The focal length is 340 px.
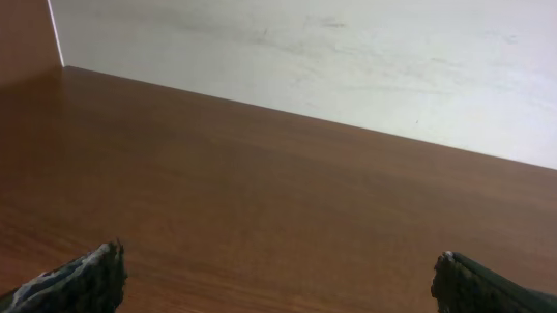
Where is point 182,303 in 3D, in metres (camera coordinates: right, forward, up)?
(-0.077, 0.274, -0.118)

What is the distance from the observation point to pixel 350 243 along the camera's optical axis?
14.14 inches

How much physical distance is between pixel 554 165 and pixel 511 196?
0.174 m

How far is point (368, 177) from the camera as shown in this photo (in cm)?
47.7

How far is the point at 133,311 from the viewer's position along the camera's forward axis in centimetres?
26.3

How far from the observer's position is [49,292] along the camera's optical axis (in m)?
0.069

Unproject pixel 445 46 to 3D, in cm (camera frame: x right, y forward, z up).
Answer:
(26.5, 52.0, 17.5)

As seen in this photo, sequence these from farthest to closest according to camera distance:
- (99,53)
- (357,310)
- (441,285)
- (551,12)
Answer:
(99,53) → (551,12) → (357,310) → (441,285)

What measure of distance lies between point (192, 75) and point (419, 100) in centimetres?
41.4

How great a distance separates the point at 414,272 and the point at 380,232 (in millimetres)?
58

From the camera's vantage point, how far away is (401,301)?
30.4cm

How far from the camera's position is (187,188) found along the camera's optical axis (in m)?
0.402

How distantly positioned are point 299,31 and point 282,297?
1.390 feet

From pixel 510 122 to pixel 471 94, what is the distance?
0.087 metres

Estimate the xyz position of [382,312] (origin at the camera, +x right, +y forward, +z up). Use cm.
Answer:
(9.0, 29.1, -13.5)

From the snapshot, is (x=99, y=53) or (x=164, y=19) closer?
(x=164, y=19)

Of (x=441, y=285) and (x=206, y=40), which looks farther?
(x=206, y=40)

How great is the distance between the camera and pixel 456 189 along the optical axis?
1.579 feet

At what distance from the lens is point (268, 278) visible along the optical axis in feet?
1.008

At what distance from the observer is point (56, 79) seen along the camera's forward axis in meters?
0.614

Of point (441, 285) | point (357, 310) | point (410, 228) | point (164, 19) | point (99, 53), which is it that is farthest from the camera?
point (99, 53)

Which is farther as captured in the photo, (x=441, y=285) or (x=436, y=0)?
(x=436, y=0)

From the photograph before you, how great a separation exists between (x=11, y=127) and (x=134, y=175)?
20.4 centimetres
